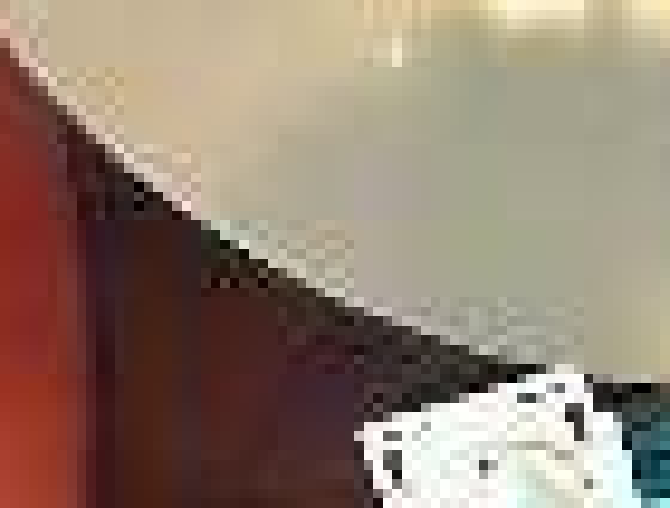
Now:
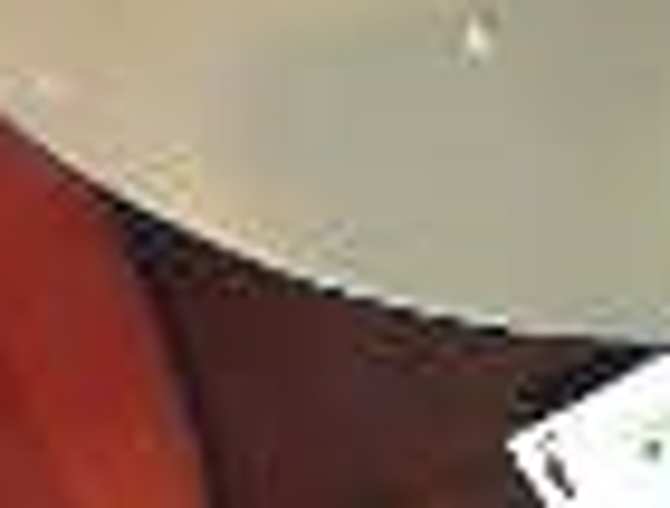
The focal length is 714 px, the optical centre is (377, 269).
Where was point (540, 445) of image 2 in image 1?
[384, 439]
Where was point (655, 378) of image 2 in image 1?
[505, 402]
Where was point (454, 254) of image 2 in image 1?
[344, 238]
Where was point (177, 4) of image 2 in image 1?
out of view
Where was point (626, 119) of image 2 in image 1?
[518, 157]
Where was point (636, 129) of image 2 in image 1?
[524, 168]
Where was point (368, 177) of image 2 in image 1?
[287, 153]
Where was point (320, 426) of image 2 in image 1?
[215, 413]
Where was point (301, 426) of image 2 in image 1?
[197, 409]
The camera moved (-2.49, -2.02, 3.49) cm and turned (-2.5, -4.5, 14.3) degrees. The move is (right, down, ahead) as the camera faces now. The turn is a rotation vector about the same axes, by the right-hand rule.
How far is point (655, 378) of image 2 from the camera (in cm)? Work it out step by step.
In image 1: (505, 402)
Lens distortion: too large to triangulate
Estimated depth ≈ 33.6 cm
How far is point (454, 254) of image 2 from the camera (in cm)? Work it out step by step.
In image 1: (344, 238)
Lens distortion: small
Without the rotation = (344, 238) rotated by (2.5, 4.5, -14.3) degrees = (389, 209)
Parallax in x = 389 - 454 = -65 px
Pixels from centre = 389 - 377 = 12 px
Depth = (focal length · move right - pixels from centre · move ahead) / parallax = (714 · (-2.49) - 12 · 3.49) / (-65) = (-1777.86 - 41.88) / (-65) = -1819.74 / (-65) = 28.0 cm
